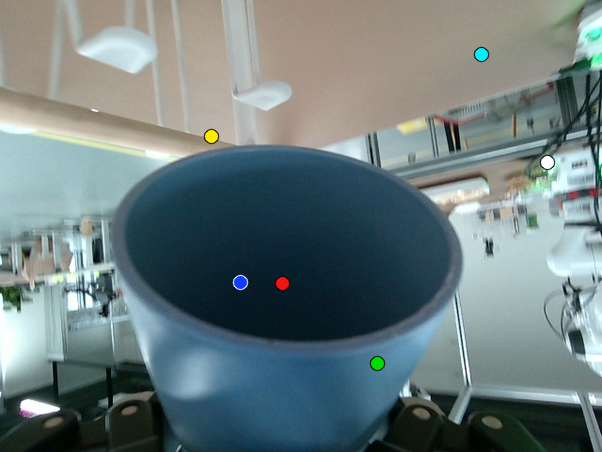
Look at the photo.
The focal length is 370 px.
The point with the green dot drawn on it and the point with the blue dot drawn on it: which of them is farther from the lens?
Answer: the point with the blue dot drawn on it
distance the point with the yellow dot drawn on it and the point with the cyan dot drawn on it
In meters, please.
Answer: 0.439 m
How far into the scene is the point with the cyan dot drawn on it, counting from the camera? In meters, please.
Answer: 0.475 m
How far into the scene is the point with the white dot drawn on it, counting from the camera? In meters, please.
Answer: 1.165 m
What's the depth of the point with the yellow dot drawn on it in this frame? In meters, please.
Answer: 0.649 m
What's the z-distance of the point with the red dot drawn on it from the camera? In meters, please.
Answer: 0.133 m
